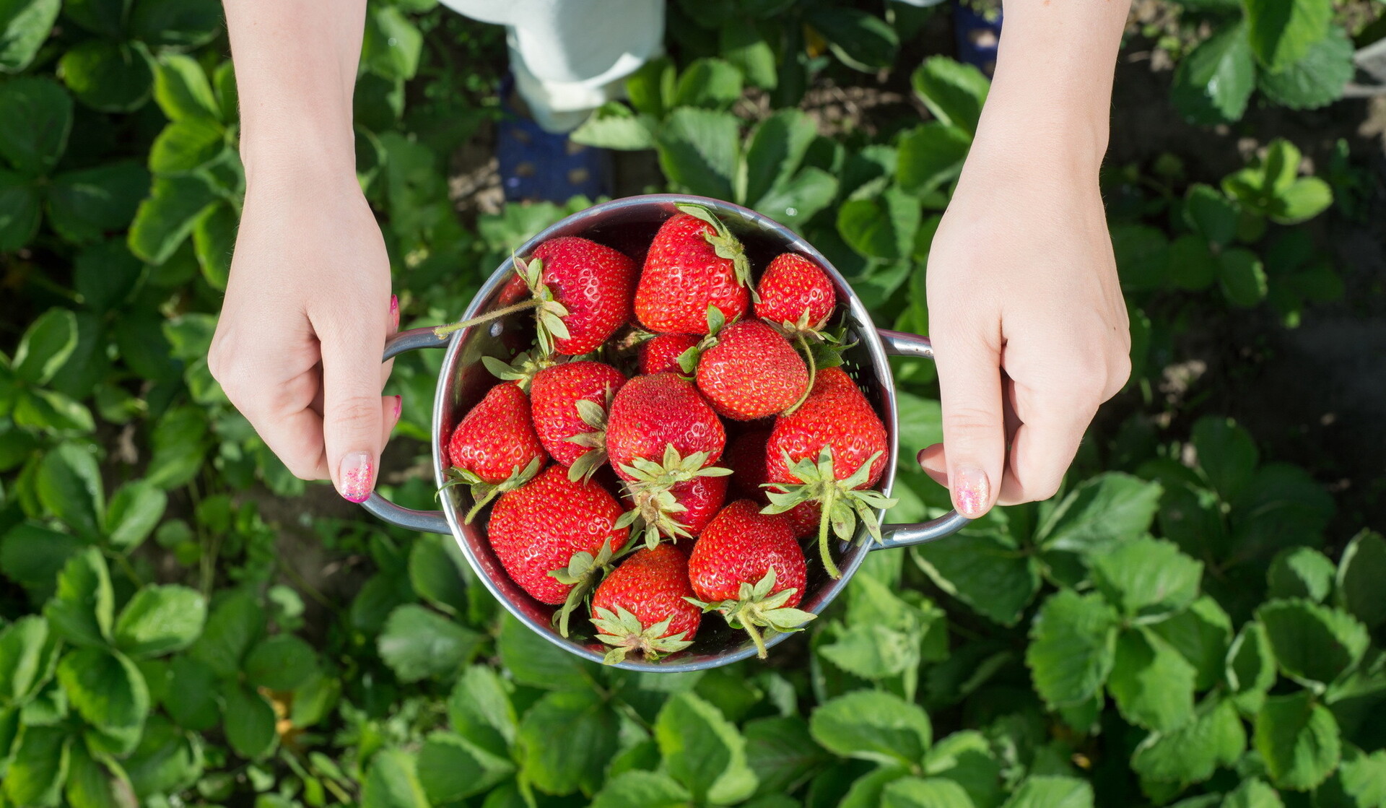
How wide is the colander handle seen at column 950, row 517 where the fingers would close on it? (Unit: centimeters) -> about 3.6 centimeters
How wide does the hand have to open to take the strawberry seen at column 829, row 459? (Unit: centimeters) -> about 4.7 centimeters
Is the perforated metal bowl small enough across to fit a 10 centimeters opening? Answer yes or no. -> no
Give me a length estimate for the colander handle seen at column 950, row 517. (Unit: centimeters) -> about 8.4 centimeters
